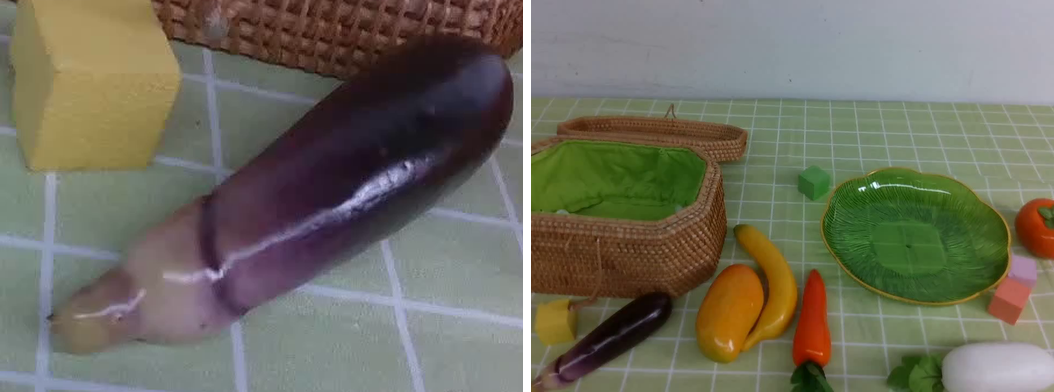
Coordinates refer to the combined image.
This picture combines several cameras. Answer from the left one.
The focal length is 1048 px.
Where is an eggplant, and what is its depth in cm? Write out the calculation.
Location: (339, 178)
Opposite edges: (251, 159), (330, 268)
Apparent span = √((330 - 251)² + (268 - 159)²) = 135 px
Physical span ≈ 3.3 cm
Distance from the camera = focal length × physical span / apparent span = 1048 × 3.3 / 135 = 25.6 cm
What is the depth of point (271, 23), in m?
0.320
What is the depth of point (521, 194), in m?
0.344
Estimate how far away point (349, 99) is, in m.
0.272
